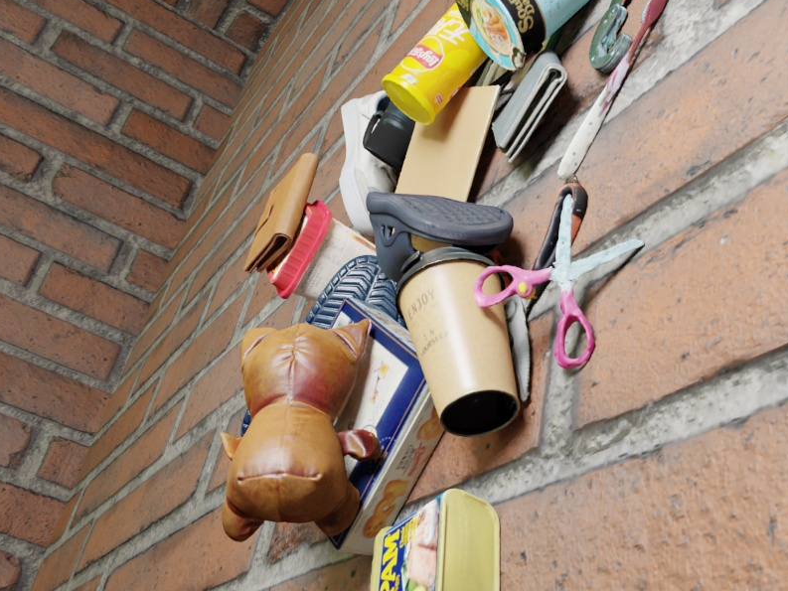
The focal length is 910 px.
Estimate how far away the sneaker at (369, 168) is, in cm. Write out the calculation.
Edge pixels: (369, 93), (368, 238)
True span across the line of sight ≈ 19.3 cm
Span in pixels = √((369 − 368)² + (238 − 93)²) = 145 px
Distance = focal length × true span ÷ span in pixels = 910 × 19.3 ÷ 145 = 121.1 cm
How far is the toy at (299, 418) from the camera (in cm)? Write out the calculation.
Edge pixels: (299, 323), (299, 522)
True span across the line of sight ≈ 17.4 cm
Span in pixels = 522 − 323 = 199 px
Distance = focal length × true span ÷ span in pixels = 910 × 17.4 ÷ 199 = 79.6 cm
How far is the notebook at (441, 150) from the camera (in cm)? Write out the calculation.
Edge pixels: (497, 86), (395, 192)
True span across the line of sight ≈ 16.4 cm
Span in pixels = √((497 − 395)² + (192 − 86)²) = 147 px
Distance = focal length × true span ÷ span in pixels = 910 × 16.4 ÷ 147 = 101.5 cm
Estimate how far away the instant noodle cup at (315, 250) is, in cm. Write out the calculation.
Edge pixels: (344, 224), (282, 297)
True span across the line of sight ≈ 11.6 cm
Span in pixels = √((344 − 282)² + (297 − 224)²) = 96 px
Distance = focal length × true span ÷ span in pixels = 910 × 11.6 ÷ 96 = 110.0 cm
